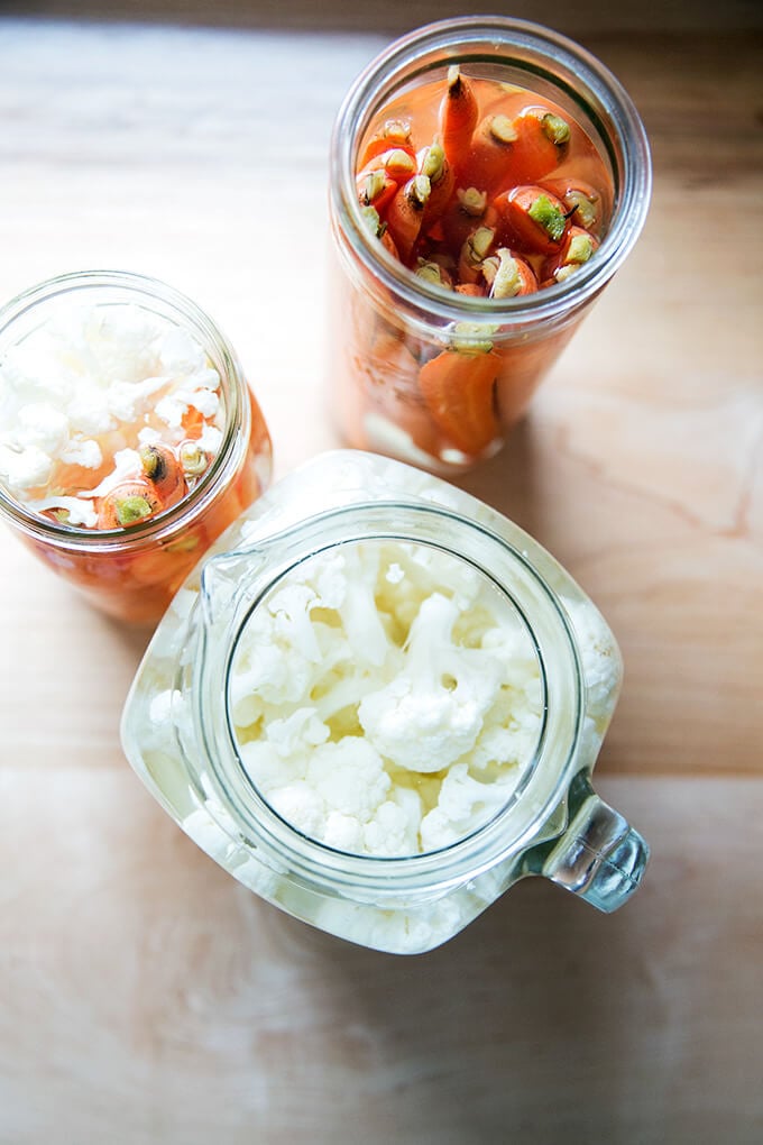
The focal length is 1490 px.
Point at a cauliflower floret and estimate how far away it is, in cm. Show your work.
Pixel: (431, 695)
Edge pixels: (406, 766), (459, 611)
Span in pixels = sqrt((459 - 406)^2 + (766 - 611)^2) = 164 px
Real span: about 5.3 cm
Distance from the camera = focal length * real span / span in pixels = 1490 * 5.3 / 164 = 48.2 cm
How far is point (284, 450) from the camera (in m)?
0.590
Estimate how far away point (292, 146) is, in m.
0.591
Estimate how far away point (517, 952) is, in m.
0.572
